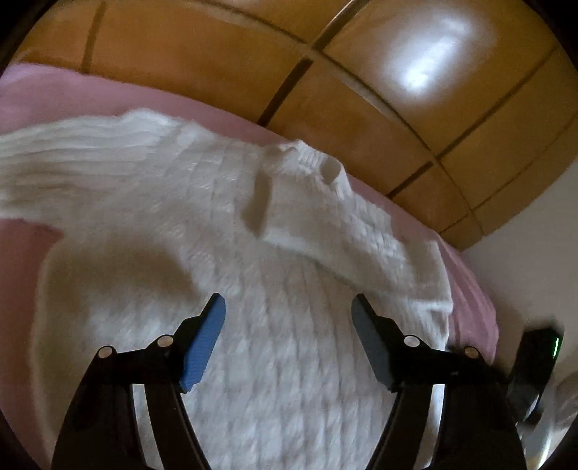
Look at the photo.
Input: Which is further into the scene, the point at (313, 304) or the point at (315, 183)?
Output: the point at (315, 183)
Input: Now determine: the point at (180, 85) or the point at (453, 291), which is farther from the camera?
Output: the point at (453, 291)
Input: Which is farther from the spot the photo was taken from, the point at (162, 134) or the point at (119, 342)?
Output: the point at (162, 134)
Input: If you measured straight from the point at (453, 291) to the point at (162, 134) with a ruler, what would you get? Give it in millimetres. A rough figure will do.
Output: 666 mm
